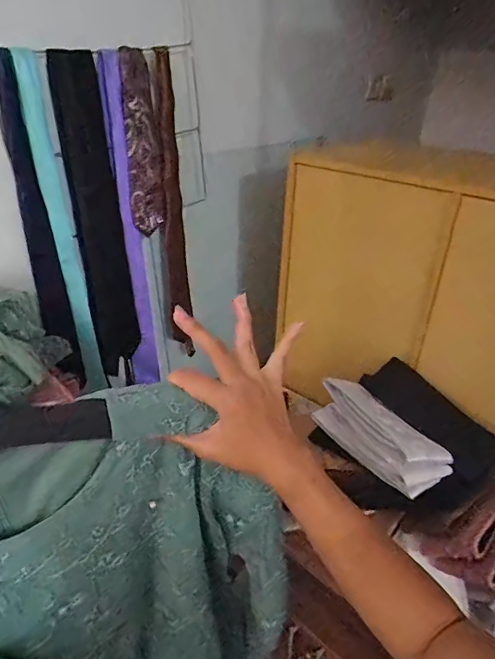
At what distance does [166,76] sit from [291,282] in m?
0.525

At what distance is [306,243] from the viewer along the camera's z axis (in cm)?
103.8

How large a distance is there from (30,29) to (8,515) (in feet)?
2.441

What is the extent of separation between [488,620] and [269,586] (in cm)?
46.4

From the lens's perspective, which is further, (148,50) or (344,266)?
(344,266)

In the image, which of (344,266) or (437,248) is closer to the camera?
(437,248)

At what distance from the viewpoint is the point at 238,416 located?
35.0cm

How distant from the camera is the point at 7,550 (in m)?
0.319

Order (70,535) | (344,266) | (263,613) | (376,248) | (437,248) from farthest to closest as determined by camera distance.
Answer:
(344,266)
(376,248)
(437,248)
(263,613)
(70,535)

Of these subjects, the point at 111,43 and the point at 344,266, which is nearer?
the point at 111,43

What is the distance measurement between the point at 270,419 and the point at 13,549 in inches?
8.21

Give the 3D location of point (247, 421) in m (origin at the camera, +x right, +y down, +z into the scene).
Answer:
(0.000, 0.072, 0.350)

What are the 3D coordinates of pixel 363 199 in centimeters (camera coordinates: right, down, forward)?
(22.2, -24.9, 85.8)

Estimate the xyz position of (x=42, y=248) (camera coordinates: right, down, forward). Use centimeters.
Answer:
(-39.2, -15.5, 85.6)

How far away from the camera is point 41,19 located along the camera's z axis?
0.716m

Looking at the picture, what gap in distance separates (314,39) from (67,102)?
68.5 cm

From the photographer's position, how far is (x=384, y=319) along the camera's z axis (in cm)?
102.7

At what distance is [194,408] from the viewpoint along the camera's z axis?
0.351m

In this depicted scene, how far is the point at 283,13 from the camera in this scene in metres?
1.159

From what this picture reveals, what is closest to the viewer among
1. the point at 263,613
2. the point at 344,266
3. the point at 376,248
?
the point at 263,613

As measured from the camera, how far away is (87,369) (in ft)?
3.311

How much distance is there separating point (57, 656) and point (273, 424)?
0.872 feet

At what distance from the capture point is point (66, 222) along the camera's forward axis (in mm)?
861
